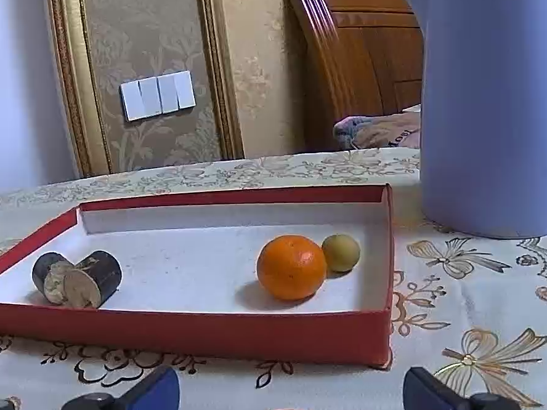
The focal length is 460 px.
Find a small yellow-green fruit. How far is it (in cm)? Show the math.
Location: (339, 248)
Edges: (336, 234), (348, 271)
Size in the image = √((348 − 336)² + (271 − 234)²) = 39 px
Real size ≈ 2.7 cm
Depth = focal length × real size / size in the image = 460 × 2.7 / 39 = 31.8 cm
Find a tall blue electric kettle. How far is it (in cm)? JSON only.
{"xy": [504, 143], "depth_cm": 33.0}
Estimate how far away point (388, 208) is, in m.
0.364
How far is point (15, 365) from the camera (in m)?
0.267
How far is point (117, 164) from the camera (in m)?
1.006
